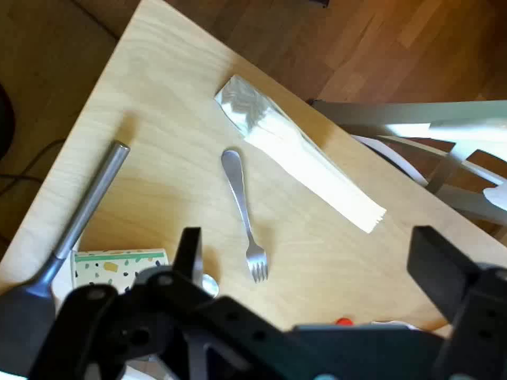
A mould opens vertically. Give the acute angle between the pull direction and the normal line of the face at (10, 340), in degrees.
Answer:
30°
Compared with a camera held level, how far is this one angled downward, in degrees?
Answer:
64°
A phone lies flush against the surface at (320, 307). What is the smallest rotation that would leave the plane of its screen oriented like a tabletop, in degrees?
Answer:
0°
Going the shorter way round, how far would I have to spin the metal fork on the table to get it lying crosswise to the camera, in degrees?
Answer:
78°
